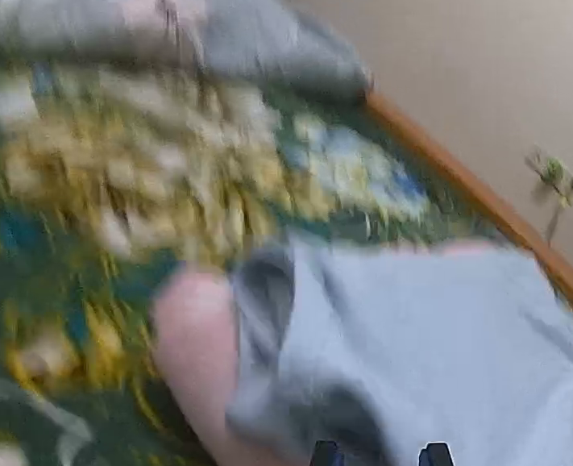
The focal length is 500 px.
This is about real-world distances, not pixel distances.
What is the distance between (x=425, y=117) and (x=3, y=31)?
1.686 metres

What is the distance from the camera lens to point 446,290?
0.227m

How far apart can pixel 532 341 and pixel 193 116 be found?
0.367 meters

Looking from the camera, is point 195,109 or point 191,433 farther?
point 195,109

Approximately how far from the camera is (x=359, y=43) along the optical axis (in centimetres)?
201.8

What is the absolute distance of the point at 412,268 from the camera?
23.0 cm

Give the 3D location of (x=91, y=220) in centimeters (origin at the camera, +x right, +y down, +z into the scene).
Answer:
(-12.3, -1.2, 29.6)

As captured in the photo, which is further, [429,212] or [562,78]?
[562,78]

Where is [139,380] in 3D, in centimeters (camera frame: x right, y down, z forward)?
(-7.2, 6.8, 22.4)

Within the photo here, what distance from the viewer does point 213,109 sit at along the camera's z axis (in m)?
0.506

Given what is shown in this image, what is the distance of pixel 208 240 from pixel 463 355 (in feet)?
0.641

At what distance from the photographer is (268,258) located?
0.633 feet

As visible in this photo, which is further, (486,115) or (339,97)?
(486,115)

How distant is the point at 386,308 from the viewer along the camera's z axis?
0.631 ft

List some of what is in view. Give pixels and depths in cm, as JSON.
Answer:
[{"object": "pink garment", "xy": [198, 371], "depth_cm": 17.5}]

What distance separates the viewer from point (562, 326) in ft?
0.803

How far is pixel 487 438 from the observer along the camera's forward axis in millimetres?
158

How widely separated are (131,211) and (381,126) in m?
0.512
